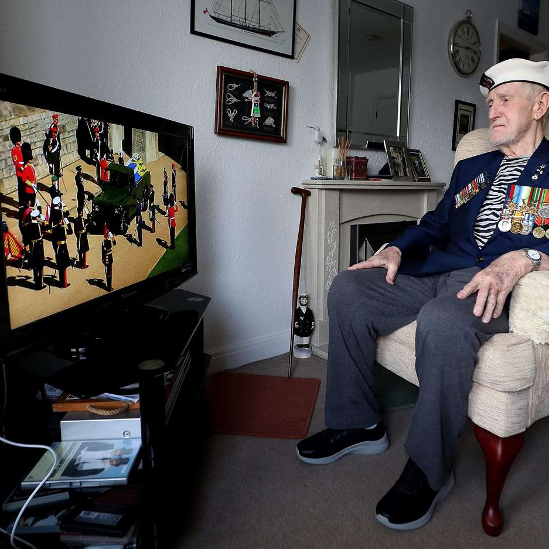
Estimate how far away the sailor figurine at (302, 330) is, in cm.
216.2
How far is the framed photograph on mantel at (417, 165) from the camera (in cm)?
269.7
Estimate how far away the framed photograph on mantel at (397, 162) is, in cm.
253.5
